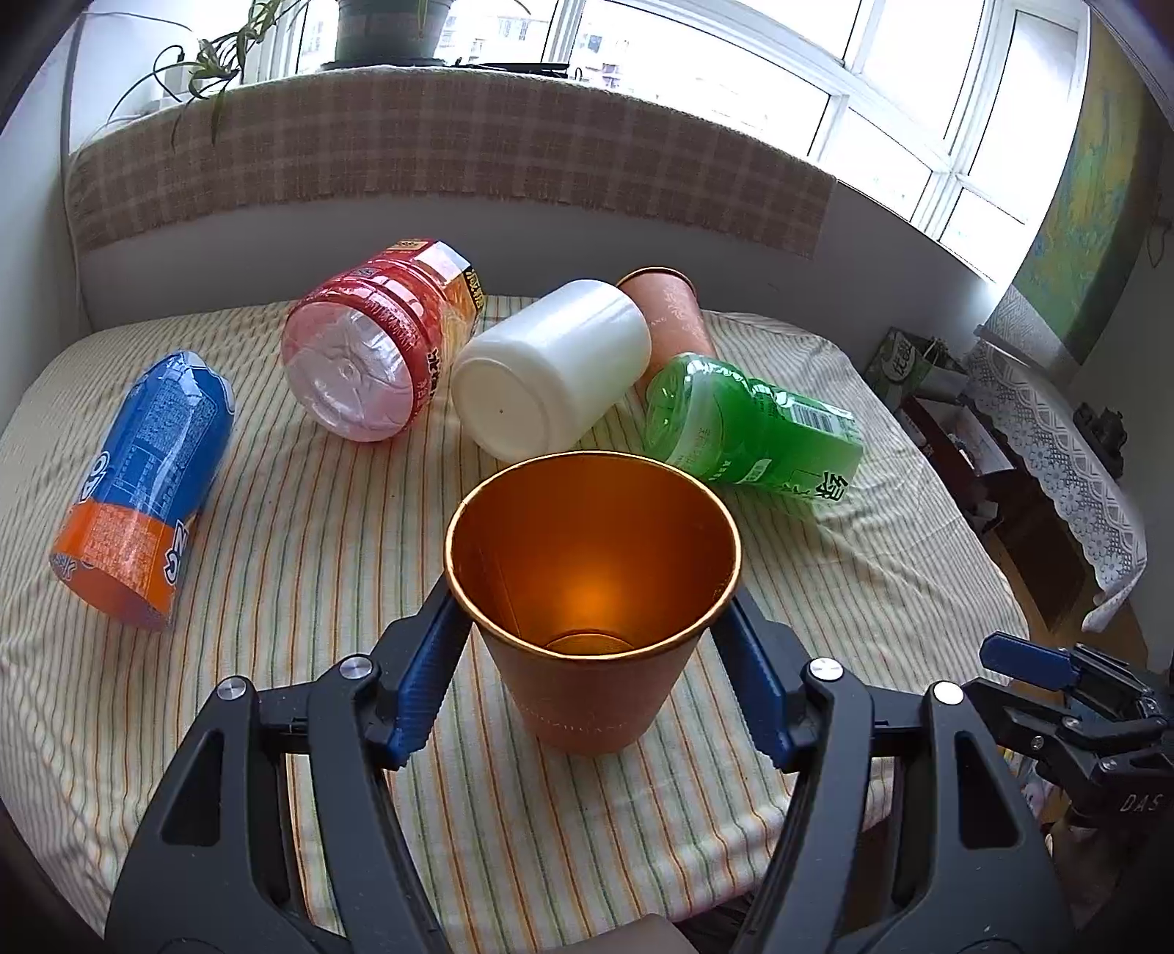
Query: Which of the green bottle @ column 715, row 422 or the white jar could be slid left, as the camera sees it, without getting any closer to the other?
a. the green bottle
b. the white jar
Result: b
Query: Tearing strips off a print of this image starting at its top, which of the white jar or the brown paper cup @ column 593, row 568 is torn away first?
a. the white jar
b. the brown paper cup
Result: a
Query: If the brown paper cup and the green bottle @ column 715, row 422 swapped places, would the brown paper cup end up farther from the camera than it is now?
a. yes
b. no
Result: a
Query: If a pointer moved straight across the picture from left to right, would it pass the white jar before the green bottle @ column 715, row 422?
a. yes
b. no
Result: a
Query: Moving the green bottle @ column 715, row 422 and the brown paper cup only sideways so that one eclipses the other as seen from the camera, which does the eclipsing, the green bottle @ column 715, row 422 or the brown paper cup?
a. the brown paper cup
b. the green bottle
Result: a
